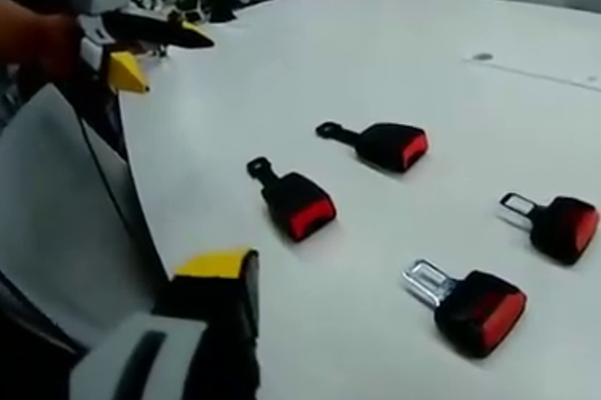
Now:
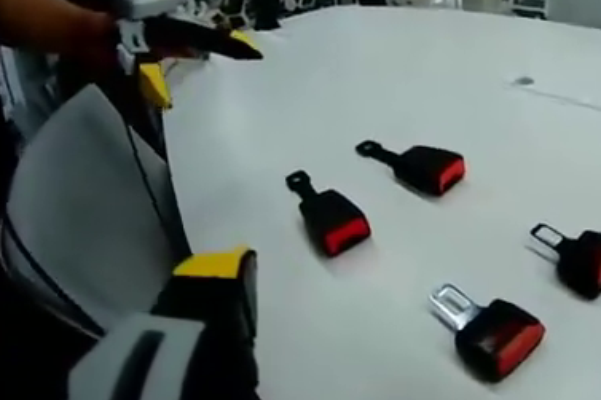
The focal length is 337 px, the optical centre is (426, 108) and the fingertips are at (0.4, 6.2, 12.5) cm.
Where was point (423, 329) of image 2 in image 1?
[399, 307]
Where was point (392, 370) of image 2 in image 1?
[372, 353]
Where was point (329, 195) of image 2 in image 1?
[291, 178]
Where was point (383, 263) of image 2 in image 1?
[350, 244]
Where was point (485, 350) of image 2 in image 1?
[467, 324]
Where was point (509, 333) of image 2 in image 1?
[490, 305]
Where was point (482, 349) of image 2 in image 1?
[464, 324]
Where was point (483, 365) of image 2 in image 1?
[467, 340]
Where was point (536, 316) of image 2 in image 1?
[515, 285]
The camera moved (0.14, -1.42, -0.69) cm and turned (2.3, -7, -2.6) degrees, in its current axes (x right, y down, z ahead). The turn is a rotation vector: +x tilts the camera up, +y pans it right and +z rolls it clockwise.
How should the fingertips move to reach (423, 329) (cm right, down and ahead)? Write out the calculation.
In image 1: (399, 307)
Lens distortion: too large to triangulate
Depth by eye ≈ 21.3 cm
Right of the camera ≈ -0.2 cm
Down from the camera ≈ 16.6 cm
From the fingertips = (right, down, depth) - fingertips = (-0.2, 16.6, 21.3) - (0.4, 6.2, 12.5) = (-0.6, 10.4, 8.8) cm
Between the fingers? no
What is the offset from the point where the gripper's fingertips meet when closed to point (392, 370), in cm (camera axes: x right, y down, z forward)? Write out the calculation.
In image 1: (372, 353)
Lens distortion: too large to triangulate
Depth by eye ≈ 18.1 cm
Right of the camera ≈ -2.3 cm
Down from the camera ≈ 18.3 cm
From the fingertips = (right, down, depth) - fingertips = (-2.3, 18.3, 18.1) - (0.4, 6.2, 12.5) = (-2.7, 12.1, 5.6) cm
Between the fingers? no
